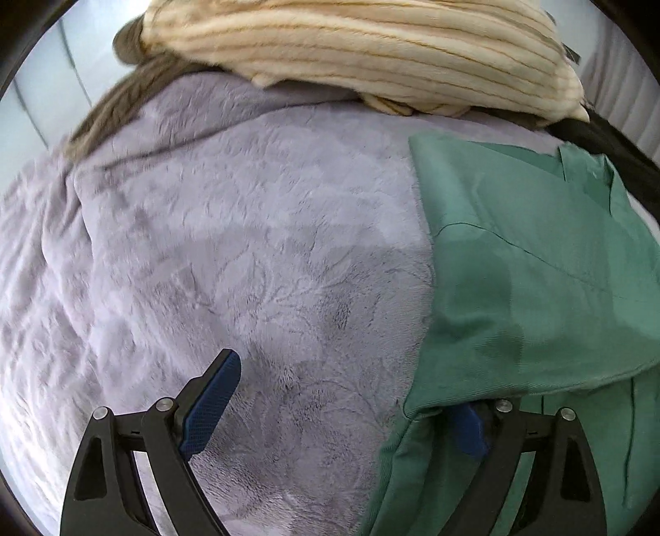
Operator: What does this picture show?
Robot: A two-fingered gripper reaches over a pale lilac-grey plush fabric, with one finger at a folded green cloth item and a cream striped item lying behind.
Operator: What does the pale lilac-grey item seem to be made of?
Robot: Soft plush fabric
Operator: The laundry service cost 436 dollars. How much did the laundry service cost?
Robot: 436 dollars
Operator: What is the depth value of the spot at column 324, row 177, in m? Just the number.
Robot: 0.179
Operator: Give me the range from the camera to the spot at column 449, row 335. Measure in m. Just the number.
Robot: 0.101
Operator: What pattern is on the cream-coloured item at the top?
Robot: Stripes
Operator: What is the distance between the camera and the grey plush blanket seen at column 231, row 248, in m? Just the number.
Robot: 0.150
